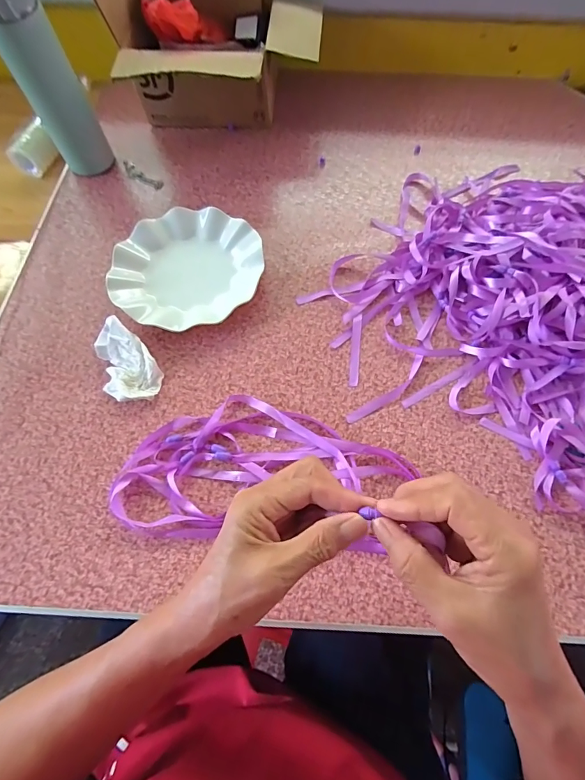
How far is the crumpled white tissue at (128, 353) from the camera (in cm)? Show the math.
Edges: (115, 315), (115, 400)
Real size ≈ 9.5 cm
Size in the image = 400 − 315 = 85 px
Focal length ≈ 390 px
Depth = focal length × real size / size in the image = 390 × 9.5 / 85 = 43.6 cm
